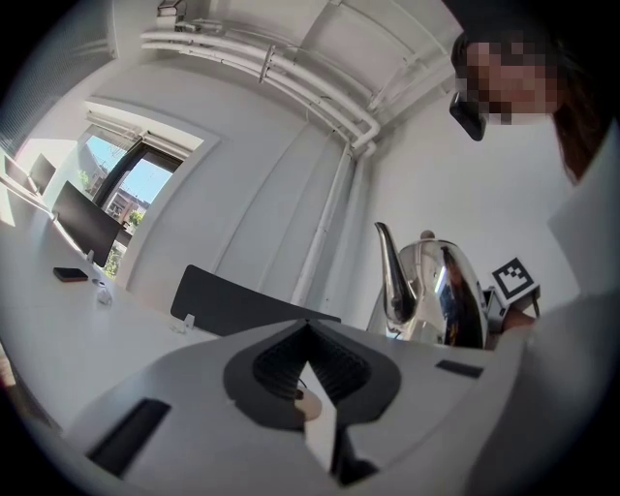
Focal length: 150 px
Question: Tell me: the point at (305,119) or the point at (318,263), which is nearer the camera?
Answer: the point at (318,263)

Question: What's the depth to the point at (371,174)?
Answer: 167.8 centimetres

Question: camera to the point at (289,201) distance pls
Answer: 106.2 centimetres

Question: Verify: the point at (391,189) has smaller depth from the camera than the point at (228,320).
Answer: no

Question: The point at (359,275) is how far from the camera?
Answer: 118.1 centimetres

